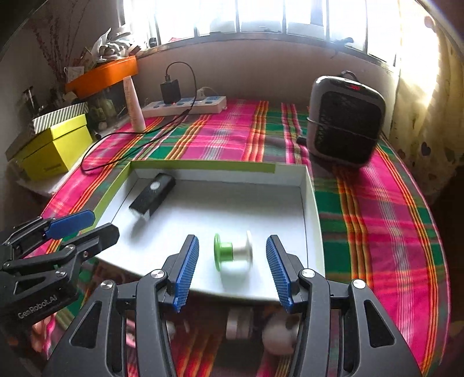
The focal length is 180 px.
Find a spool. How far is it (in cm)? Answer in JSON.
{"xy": [224, 251], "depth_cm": 13.6}
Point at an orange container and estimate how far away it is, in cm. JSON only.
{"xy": [100, 77], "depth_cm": 32.9}
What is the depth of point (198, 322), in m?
0.121
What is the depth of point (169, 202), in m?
0.212
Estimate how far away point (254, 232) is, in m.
0.177
